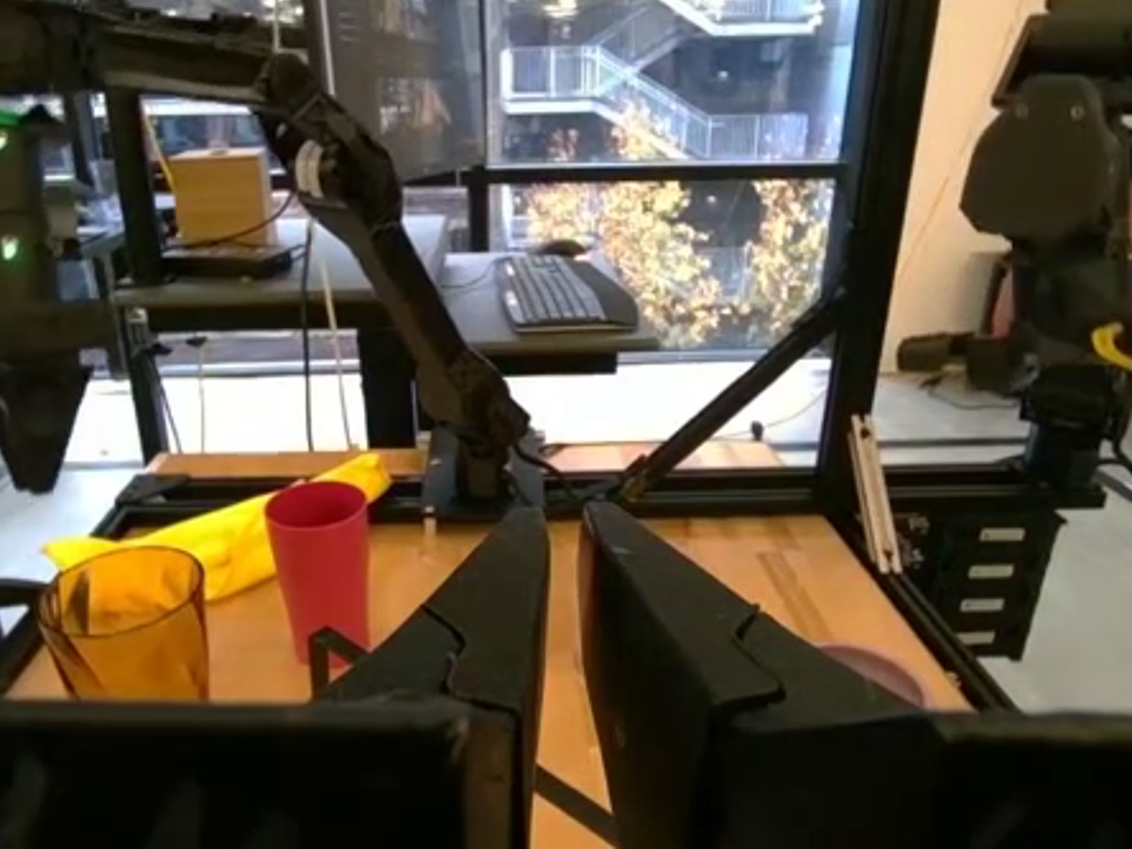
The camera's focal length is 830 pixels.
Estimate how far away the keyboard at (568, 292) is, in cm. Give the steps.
Real span ≈ 20.9 cm
Edge pixels: (501, 295), (626, 291)
Span in the image = sqrt((626 - 501)^2 + (295 - 291)^2) = 125 px
Distance from the camera = focal length * real span / span in the image = 830 * 20.9 / 125 = 138.8 cm
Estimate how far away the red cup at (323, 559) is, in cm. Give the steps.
Real span ≈ 11.2 cm
Edge pixels: (312, 482), (333, 628)
Span in the image = sqrt((333 - 312)^2 + (628 - 482)^2) = 148 px
Distance from the camera = focal length * real span / span in the image = 830 * 11.2 / 148 = 62.8 cm
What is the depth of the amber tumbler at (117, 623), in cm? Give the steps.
Real span ≈ 8.8 cm
Edge pixels: (39, 623), (202, 623)
Span in the image = 202 - 39 = 163 px
Distance from the camera = focal length * real span / span in the image = 830 * 8.8 / 163 = 44.8 cm
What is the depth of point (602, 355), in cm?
121.6
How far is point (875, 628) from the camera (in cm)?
68.3
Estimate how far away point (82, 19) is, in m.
0.450
